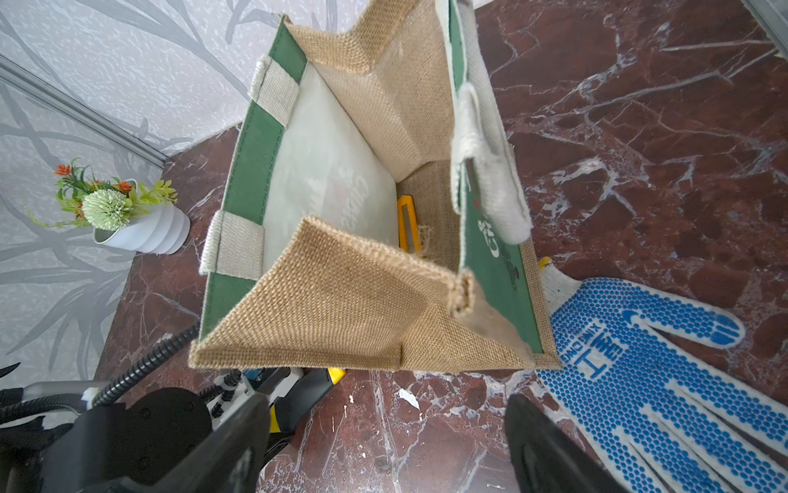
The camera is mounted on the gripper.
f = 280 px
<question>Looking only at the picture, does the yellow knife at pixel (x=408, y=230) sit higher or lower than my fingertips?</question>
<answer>Higher</answer>
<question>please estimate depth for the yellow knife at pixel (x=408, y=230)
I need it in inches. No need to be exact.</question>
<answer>Approximately 14 in</answer>
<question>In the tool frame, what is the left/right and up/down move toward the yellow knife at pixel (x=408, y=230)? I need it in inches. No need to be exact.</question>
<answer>1 in right, 2 in down</answer>
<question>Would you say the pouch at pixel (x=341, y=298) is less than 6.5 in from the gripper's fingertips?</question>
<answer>Yes</answer>
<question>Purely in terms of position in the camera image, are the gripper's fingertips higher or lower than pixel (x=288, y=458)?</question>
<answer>Higher</answer>
